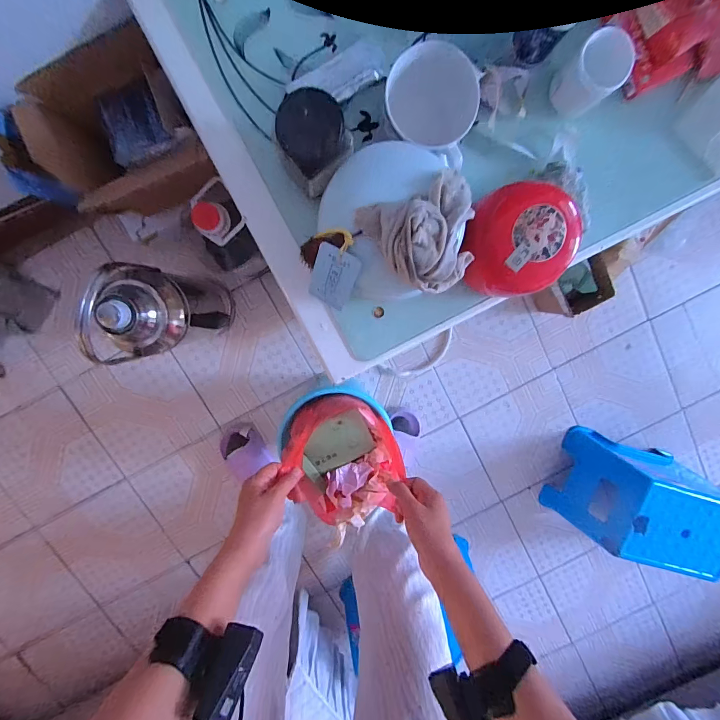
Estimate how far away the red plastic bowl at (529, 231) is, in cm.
44.7
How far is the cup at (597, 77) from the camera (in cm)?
43.0
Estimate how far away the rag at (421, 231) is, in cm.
37.5
